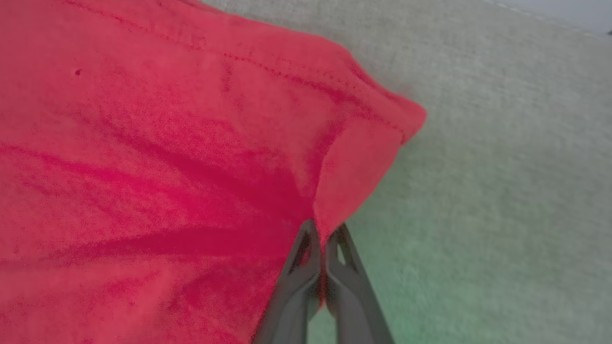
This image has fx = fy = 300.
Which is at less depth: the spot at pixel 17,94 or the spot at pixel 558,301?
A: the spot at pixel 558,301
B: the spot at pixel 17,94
A: the spot at pixel 558,301
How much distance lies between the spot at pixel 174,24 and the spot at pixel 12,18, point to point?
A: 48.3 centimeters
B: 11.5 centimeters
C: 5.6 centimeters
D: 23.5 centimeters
B: 11.5 centimeters
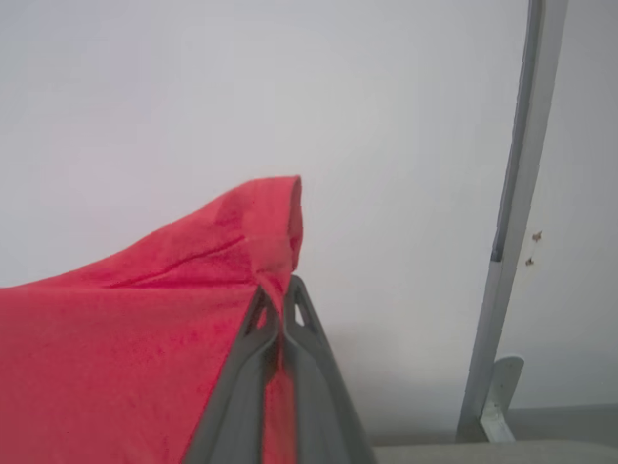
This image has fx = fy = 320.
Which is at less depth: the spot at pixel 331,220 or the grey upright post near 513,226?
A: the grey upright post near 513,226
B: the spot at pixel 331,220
B: the spot at pixel 331,220
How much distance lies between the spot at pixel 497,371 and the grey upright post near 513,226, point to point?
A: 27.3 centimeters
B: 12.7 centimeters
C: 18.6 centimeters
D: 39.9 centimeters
A: 27.3 centimeters
